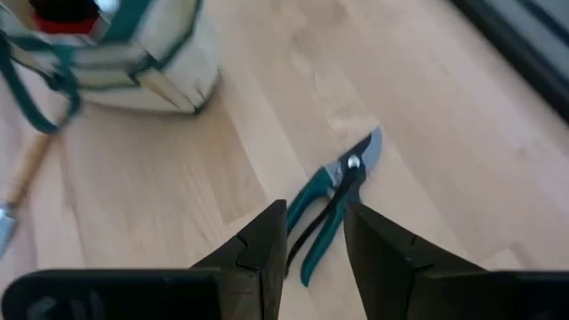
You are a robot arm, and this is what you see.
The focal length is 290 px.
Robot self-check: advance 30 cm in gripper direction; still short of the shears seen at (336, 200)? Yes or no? No
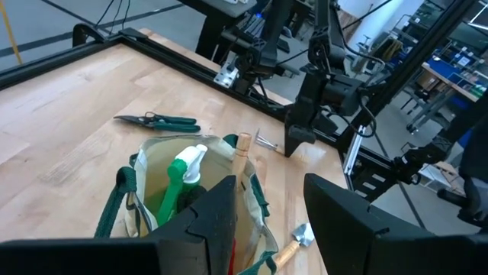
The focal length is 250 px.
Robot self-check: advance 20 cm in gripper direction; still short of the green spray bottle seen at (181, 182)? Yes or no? No
